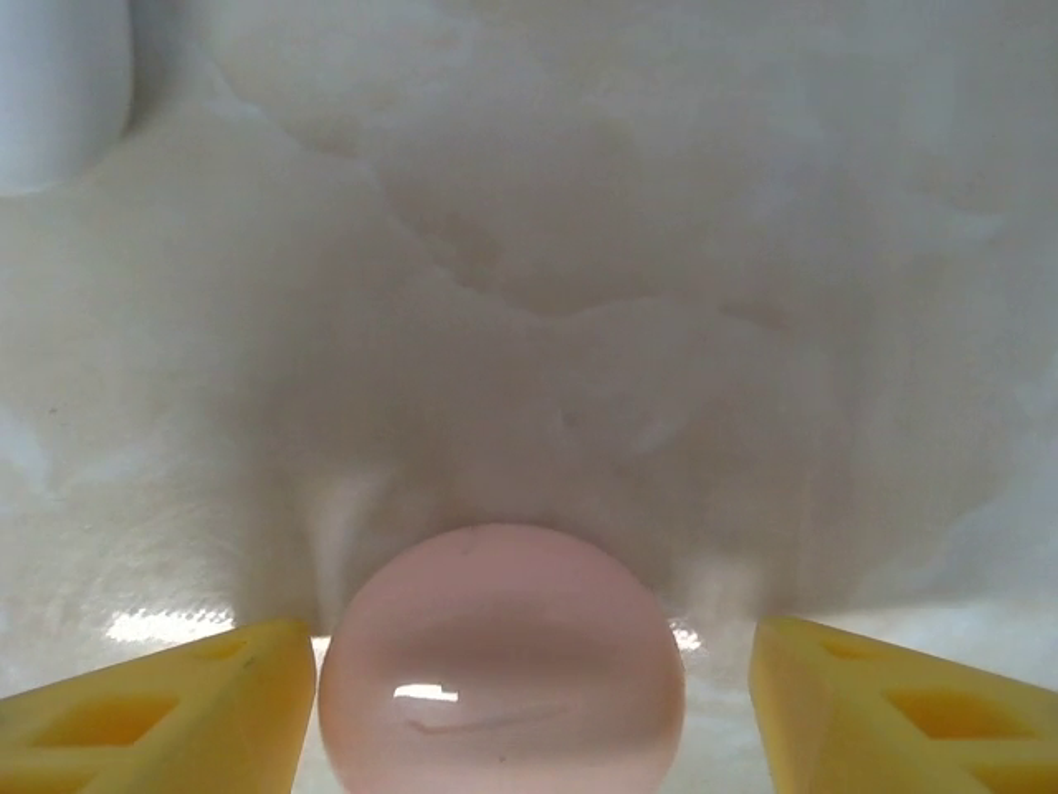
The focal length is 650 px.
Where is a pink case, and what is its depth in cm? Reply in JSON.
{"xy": [498, 697], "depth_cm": 7.9}
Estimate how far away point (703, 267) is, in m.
0.09
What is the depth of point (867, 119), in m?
0.08
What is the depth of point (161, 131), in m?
0.08
